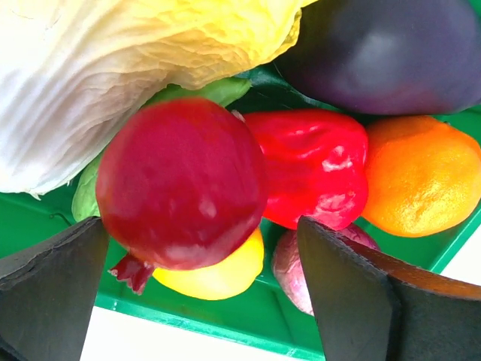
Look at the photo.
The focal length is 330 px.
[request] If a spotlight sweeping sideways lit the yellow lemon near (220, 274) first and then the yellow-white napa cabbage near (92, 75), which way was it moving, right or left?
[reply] left
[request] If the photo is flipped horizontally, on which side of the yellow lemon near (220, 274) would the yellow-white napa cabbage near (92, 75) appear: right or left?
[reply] right
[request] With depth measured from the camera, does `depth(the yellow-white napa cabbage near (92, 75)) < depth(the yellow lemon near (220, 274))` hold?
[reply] yes
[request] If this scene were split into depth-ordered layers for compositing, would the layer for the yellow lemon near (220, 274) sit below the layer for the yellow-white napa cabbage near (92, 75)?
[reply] yes
